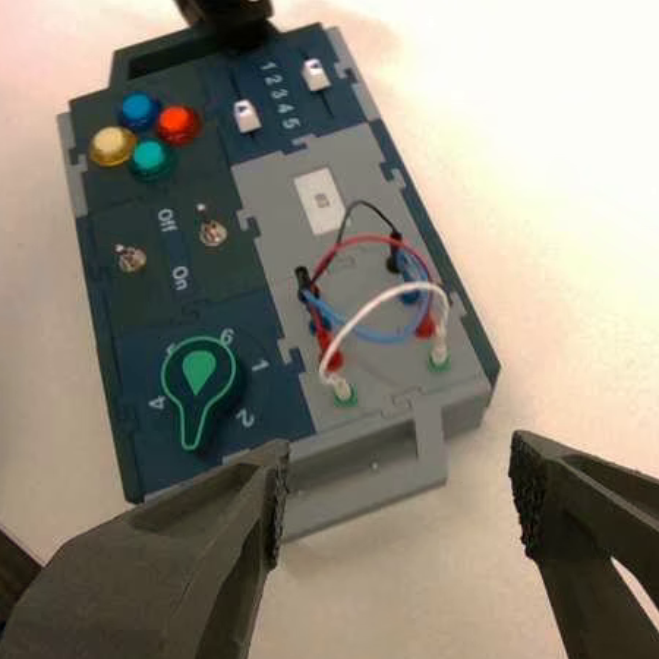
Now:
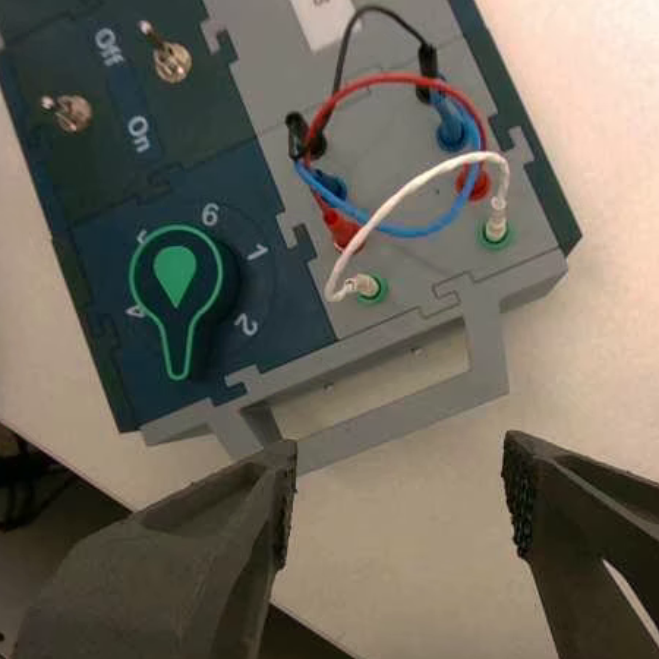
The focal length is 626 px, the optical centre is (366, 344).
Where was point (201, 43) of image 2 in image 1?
[235, 223]
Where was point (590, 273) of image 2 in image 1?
[512, 418]
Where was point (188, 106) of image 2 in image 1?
[220, 262]
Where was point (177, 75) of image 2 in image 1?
[215, 242]
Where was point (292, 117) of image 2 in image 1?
[299, 270]
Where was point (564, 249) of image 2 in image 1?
[490, 377]
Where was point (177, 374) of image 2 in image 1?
[189, 445]
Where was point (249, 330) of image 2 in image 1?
[247, 422]
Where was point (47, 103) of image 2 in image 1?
[119, 248]
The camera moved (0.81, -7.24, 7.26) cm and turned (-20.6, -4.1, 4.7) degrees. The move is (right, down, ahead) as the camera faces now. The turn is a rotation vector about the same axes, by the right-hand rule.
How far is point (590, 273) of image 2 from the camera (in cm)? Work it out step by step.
In image 1: (512, 418)
Lens distortion: small
Without the rotation = (512, 418) rotated by (20.6, 4.1, -4.7) degrees = (561, 174)
Shift in y = 174 - 273 = -99 px
Pixels from centre = 174 - 344 = -170 px
Depth = (focal length · move down - pixels from centre · move ahead) / shift = (626 · (-7.24) - (-170) · 7.26) / (-99) = (-4532.24 - (-1234.2)) / (-99) = -3298.04 / (-99) = 33.3 cm
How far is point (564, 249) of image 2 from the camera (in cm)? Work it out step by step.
In image 1: (490, 377)
Lens distortion: small
Without the rotation = (490, 377) rotated by (20.6, 4.1, -4.7) degrees = (538, 131)
Shift in y = 131 - 249 = -118 px
Pixels from centre = 131 - 344 = -213 px
Depth = (focal length · move down - pixels from centre · move ahead) / shift = (626 · (-7.24) - (-213) · 7.26) / (-118) = (-4532.24 - (-1546.38)) / (-118) = -2985.86 / (-118) = 25.3 cm
